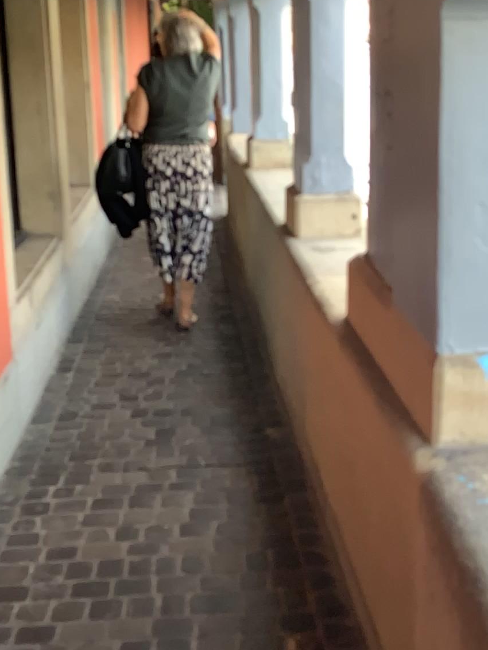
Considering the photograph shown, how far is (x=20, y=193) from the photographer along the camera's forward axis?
4439 millimetres

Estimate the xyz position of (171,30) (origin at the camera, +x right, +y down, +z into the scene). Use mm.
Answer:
(-360, -1459, 4407)

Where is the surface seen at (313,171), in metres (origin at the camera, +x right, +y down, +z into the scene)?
(0.29, -0.64, 3.77)

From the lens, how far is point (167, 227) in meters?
4.66

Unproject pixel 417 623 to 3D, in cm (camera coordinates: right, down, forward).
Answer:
(33, 56, 176)

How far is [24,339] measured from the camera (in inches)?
144

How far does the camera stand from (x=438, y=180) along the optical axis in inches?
67.0

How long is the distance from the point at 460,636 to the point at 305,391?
66.5 inches

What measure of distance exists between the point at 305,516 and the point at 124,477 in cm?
66

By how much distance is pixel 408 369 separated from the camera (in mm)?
1921

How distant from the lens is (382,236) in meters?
1.96

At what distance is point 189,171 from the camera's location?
4.61 m

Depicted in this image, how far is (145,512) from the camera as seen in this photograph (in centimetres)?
295

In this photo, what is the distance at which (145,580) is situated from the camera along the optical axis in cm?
259

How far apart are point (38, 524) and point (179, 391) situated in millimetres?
1208
